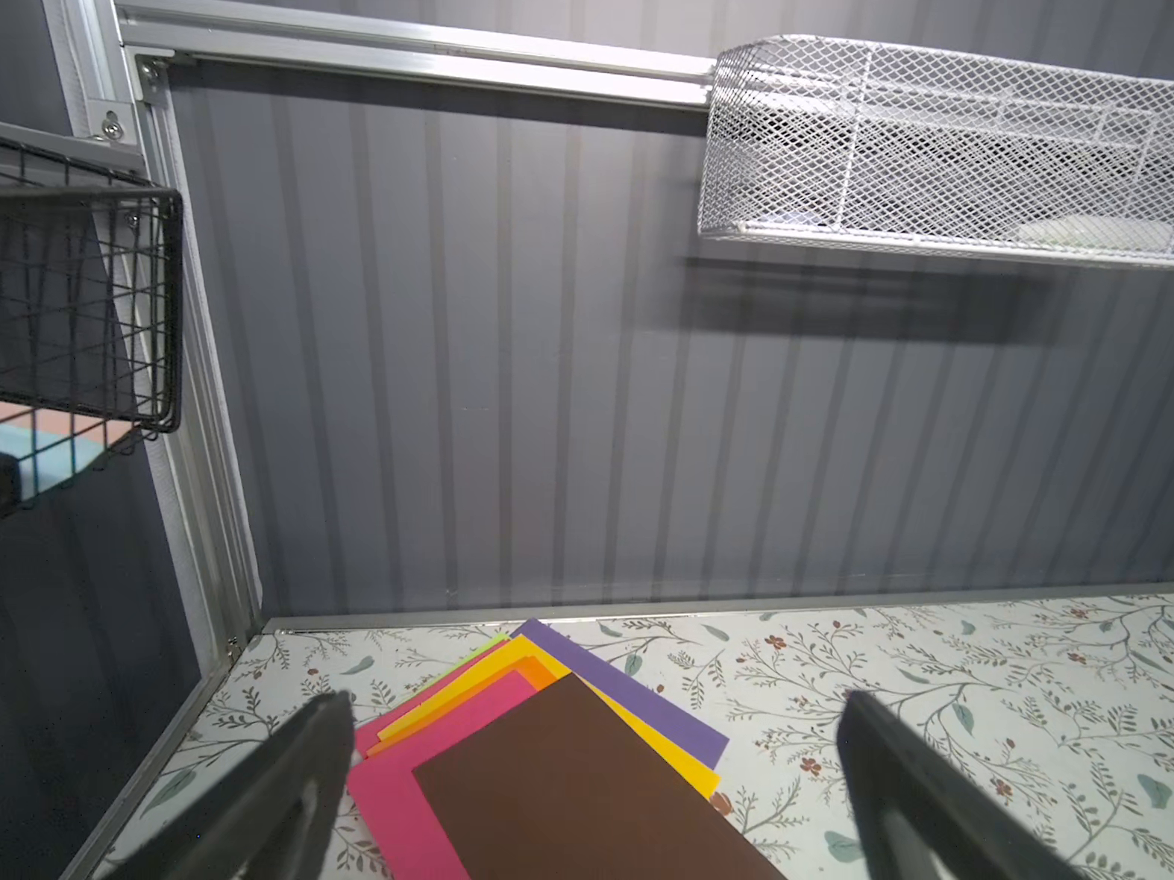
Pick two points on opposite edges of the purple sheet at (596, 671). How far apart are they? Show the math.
True size ≈ 20.6 cm
Opposite edges: (524, 623), (721, 755)
Apparent size = √((721 − 524)² + (755 − 623)²) = 237 px
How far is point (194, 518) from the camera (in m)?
0.43
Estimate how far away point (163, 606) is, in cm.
41.2
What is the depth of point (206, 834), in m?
0.06
